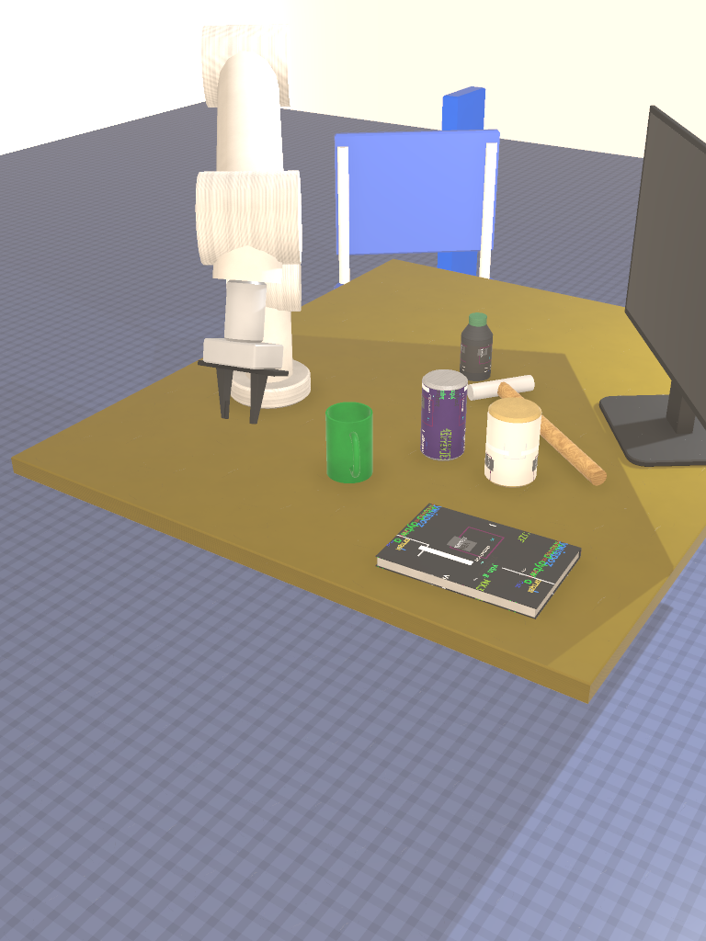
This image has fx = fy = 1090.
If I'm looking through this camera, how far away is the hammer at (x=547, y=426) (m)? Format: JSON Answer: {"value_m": 1.65}
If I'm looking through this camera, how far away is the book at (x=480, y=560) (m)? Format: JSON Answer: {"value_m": 1.36}
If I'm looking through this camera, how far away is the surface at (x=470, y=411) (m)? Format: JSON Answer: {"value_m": 1.75}
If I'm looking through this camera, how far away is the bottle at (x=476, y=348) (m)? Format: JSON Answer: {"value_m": 1.82}
